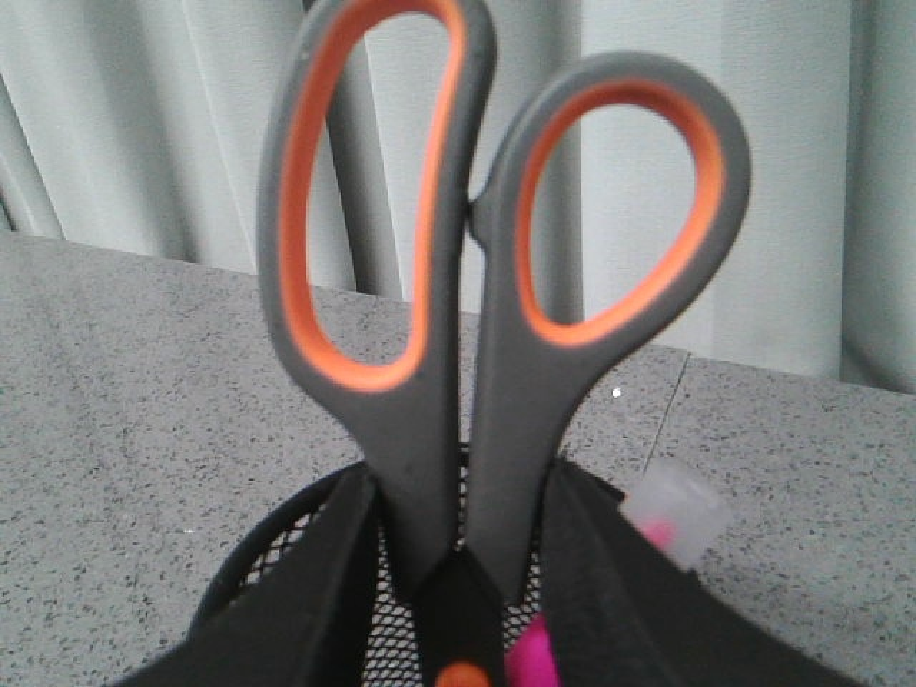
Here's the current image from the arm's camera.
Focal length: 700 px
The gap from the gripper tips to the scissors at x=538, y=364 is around 3.4 centimeters.
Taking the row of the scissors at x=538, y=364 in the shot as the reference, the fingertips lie below it.
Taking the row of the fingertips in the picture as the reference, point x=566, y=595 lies below it.
